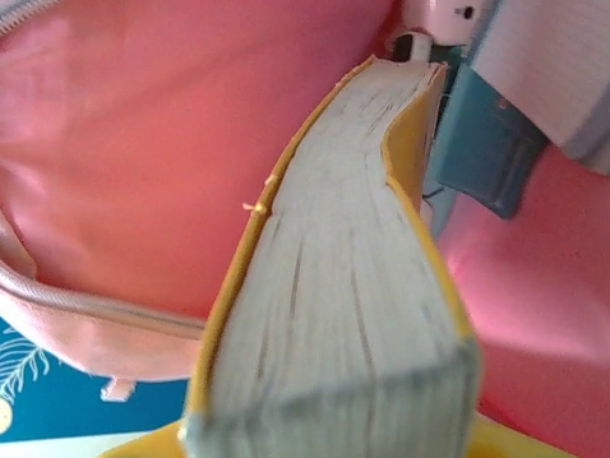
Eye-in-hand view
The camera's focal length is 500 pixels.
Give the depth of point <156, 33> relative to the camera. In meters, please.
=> 0.212
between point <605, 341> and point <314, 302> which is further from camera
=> point <605, 341>
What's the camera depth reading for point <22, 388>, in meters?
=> 0.687
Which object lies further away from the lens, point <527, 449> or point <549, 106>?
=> point <549, 106>
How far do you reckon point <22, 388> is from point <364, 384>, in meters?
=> 0.769
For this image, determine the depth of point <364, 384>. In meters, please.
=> 0.050
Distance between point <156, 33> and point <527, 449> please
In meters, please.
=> 0.206
